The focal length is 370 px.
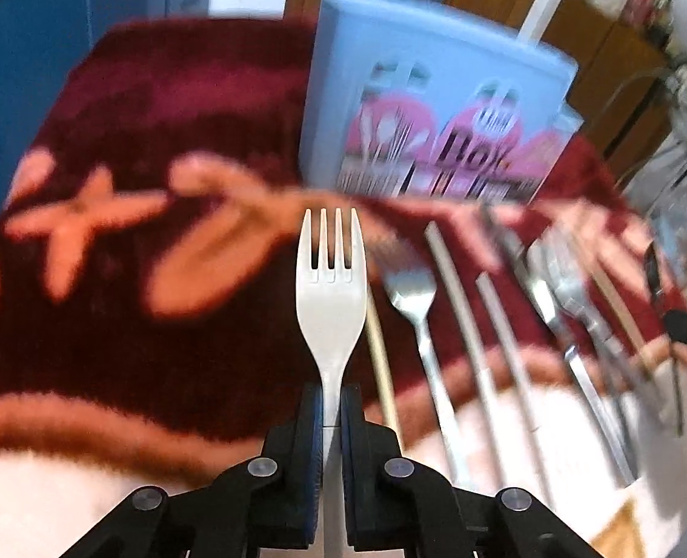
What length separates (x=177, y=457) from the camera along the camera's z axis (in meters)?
0.121

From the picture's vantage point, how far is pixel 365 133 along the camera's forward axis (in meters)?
0.193

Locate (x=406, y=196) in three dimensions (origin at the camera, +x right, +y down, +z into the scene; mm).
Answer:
(40, -52, 230)

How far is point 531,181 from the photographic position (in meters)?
0.252

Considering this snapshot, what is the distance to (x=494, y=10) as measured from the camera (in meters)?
1.039

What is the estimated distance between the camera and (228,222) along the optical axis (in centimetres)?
18.5

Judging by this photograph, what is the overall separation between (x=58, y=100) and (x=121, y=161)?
0.119 meters

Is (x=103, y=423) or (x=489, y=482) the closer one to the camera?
(x=103, y=423)

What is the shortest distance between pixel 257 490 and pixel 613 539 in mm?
205

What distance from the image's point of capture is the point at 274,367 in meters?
0.150

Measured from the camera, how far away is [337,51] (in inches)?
6.27

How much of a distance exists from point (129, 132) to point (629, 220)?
1.507 feet

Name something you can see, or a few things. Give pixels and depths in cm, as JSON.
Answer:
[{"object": "metal fork", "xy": [413, 301], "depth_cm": 17.4}, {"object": "light blue utensil box", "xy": [422, 101], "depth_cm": 18.1}, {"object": "white plastic fork", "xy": [331, 283], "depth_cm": 13.6}]

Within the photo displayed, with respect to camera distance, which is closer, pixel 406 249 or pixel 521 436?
pixel 521 436

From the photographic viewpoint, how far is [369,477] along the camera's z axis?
0.245 feet

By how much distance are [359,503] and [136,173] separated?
9.01 inches

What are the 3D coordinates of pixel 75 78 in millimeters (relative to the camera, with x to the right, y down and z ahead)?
(-241, -187, 239)

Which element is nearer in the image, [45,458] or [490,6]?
[45,458]
